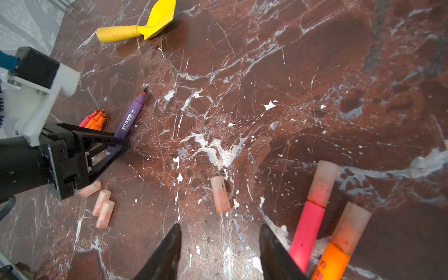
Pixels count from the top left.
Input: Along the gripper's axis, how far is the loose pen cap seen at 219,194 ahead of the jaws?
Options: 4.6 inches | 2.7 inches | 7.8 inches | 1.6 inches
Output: 2.7 inches
